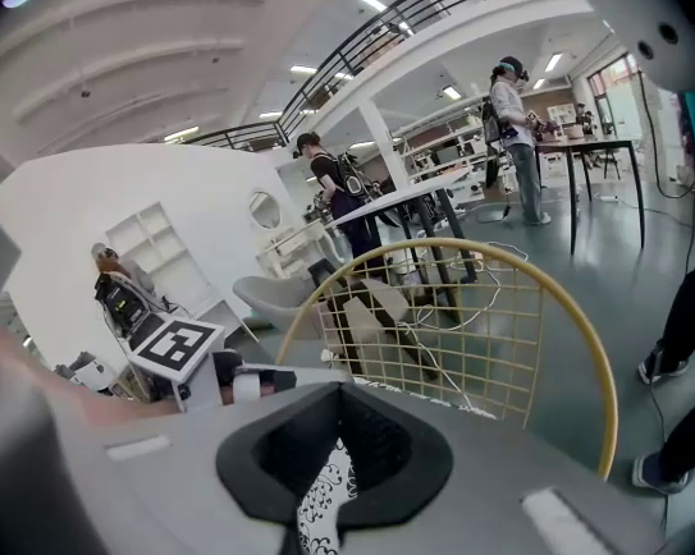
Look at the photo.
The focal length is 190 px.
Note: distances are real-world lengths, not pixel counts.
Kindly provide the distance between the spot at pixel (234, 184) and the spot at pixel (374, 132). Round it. 2.4 m
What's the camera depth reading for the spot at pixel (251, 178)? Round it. 2.3 m
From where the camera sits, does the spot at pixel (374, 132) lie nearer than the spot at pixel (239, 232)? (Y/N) N
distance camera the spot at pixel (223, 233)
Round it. 2.0 m
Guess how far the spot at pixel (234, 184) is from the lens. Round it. 2.2 m
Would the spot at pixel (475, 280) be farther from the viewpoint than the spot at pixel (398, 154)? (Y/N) N
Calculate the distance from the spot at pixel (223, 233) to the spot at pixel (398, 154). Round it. 3.0 m
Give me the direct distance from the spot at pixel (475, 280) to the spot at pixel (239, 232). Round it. 2.5 m
